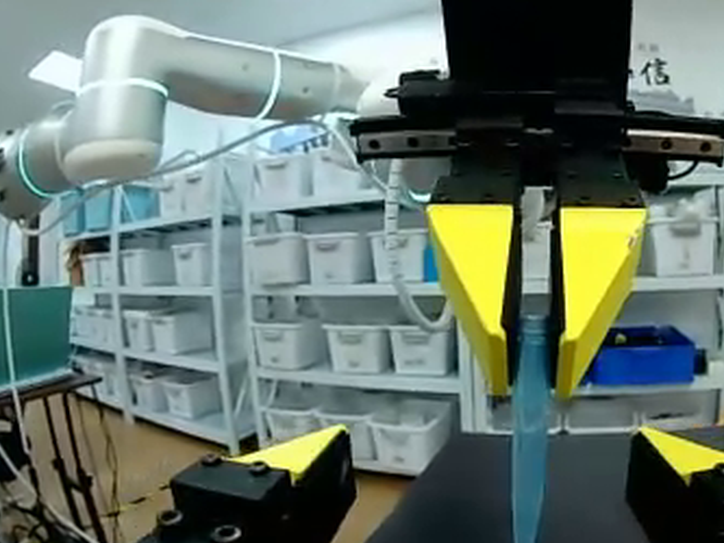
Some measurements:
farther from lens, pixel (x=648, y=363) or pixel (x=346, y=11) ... Pixel (x=346, y=11).
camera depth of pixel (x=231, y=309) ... 2.7 m.
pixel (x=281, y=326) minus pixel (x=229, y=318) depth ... -0.5 m.
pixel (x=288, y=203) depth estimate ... 2.3 m.
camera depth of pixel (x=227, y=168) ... 2.5 m.
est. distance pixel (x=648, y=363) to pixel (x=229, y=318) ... 2.2 m.
